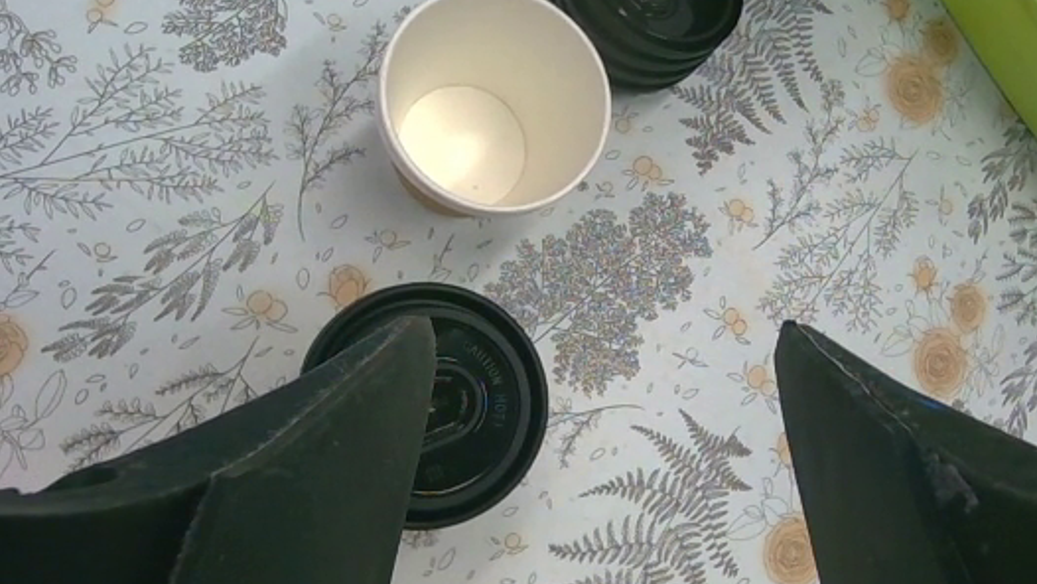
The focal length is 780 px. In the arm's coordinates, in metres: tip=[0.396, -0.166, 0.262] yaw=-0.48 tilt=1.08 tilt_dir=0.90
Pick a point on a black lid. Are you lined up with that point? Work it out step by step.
Black lid: pixel (489, 407)
Spot straight below the gripper: (478, 354)
Error right in the image ≈ 0.004 m
Error up in the image ≈ -0.019 m
Image right, in the arm's axes = (cos(yaw), sin(yaw)) = (cos(-0.48), sin(-0.48)) = (0.887, -0.462)
Image up, in the arm's axes = (-sin(yaw), cos(yaw)) = (0.462, 0.887)
Move = error right × image right + error up × image up = 0.004 × (0.887, -0.462) + (-0.019) × (0.462, 0.887) = (-0.005, -0.019) m
Goal = tip + move = (0.396, -0.166) + (-0.005, -0.019) = (0.391, -0.185) m
Distance to move = √((-0.005)² + (-0.019)²) = 0.01965 m
Lined up (within 0.02 m)? 0.01965 < 0.02, so yes
